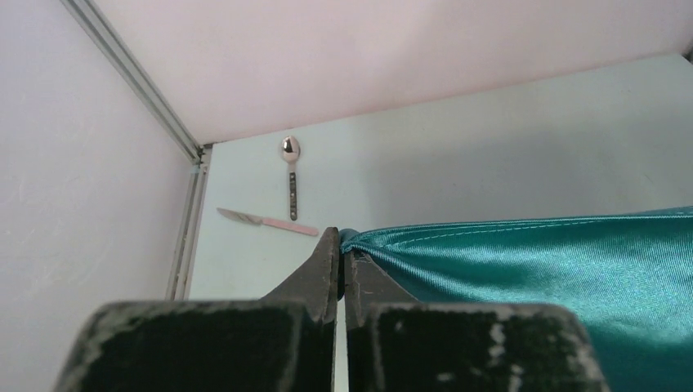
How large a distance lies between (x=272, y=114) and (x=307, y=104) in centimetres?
8.6

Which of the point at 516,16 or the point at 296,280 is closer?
the point at 296,280

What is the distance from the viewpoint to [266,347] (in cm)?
3.2

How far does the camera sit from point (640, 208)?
59.9cm

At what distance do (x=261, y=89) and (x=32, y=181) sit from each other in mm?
435

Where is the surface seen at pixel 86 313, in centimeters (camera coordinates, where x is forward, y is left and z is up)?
(51.4, 38.7, -17.1)

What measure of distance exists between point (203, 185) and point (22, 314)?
426mm

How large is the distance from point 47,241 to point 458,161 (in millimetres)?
692

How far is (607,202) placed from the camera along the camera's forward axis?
61.5 cm

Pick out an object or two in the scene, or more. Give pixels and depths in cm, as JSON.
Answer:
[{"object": "table", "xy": [506, 154], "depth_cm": 70.8}, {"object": "spoon", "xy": [291, 184], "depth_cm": 74.2}]

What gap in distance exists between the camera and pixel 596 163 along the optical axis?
2.179 feet

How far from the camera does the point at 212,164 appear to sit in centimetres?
82.6

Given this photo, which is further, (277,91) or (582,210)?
(277,91)

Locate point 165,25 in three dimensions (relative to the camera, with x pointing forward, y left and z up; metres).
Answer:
(0.638, 0.335, 0.315)

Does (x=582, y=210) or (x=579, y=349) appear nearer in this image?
(x=579, y=349)

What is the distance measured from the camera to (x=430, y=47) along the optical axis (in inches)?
28.51

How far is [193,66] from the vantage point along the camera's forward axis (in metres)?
0.71

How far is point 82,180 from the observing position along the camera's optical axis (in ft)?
1.79
